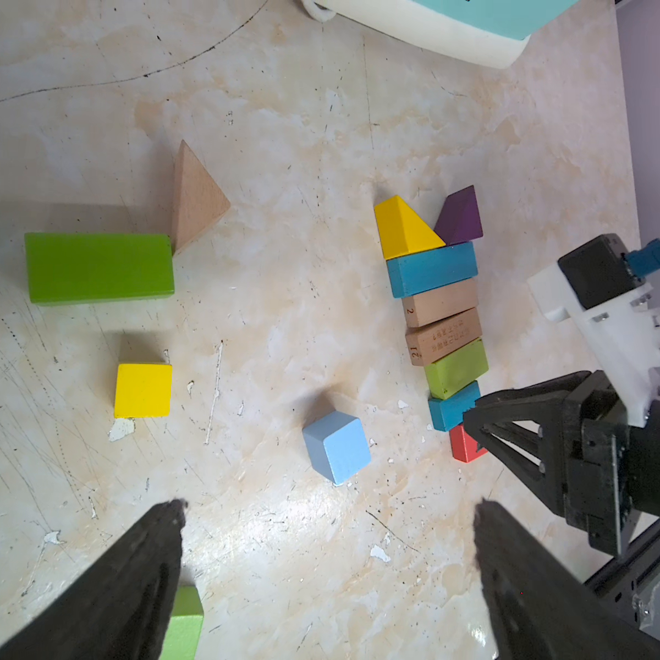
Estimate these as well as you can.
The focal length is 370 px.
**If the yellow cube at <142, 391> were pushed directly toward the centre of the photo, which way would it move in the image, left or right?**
Right.

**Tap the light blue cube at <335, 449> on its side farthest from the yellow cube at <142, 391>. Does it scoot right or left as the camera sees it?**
Left.

